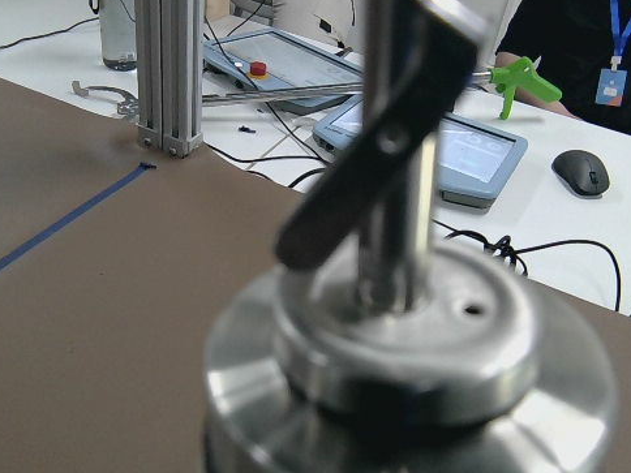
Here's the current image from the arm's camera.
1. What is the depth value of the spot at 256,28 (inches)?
The spot at 256,28 lies at roughly 50.0 inches from the camera.
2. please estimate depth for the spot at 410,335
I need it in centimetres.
The range from the camera to the spot at 410,335 is 13.0 centimetres.
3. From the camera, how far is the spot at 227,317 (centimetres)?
In this image, the depth of the spot at 227,317 is roughly 15.5 centimetres.
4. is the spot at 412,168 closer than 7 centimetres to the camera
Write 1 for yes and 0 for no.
0
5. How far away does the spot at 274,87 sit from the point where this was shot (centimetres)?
From the lens, the spot at 274,87 is about 101.1 centimetres away.
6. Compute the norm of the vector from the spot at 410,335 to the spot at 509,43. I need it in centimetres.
The estimated distance from the spot at 509,43 to the spot at 410,335 is 153.7 centimetres.
